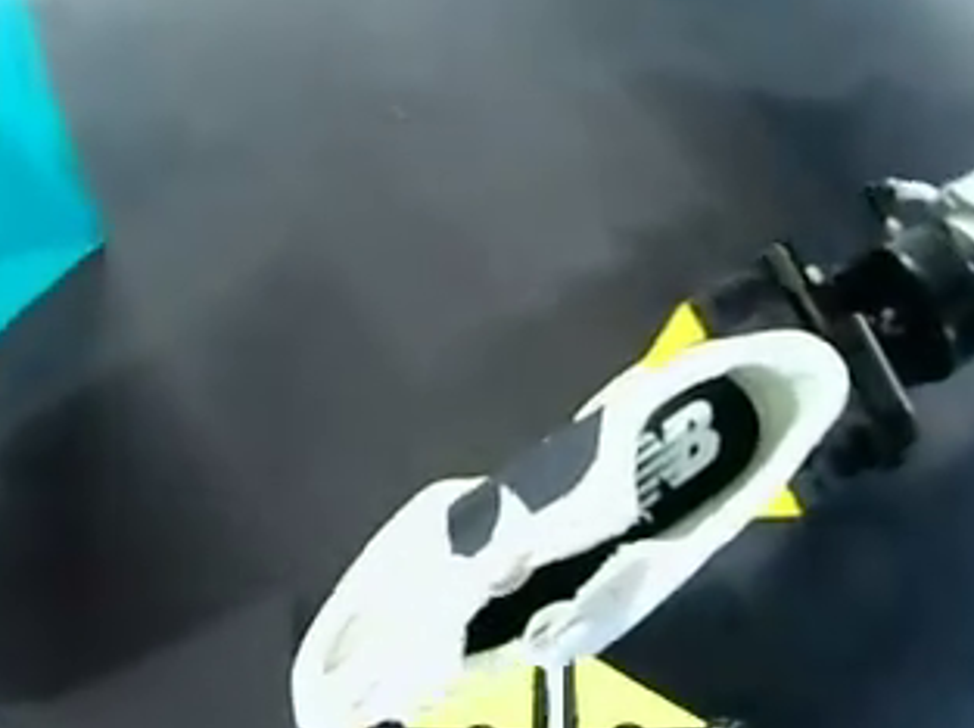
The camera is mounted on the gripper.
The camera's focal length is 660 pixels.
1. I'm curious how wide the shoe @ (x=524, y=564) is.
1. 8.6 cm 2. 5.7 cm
1
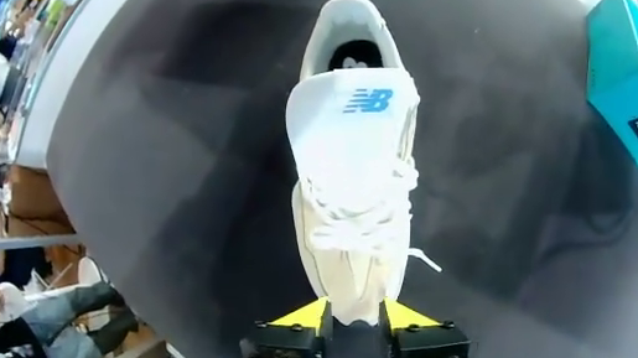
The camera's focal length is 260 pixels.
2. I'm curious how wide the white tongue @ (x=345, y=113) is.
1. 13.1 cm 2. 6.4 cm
2
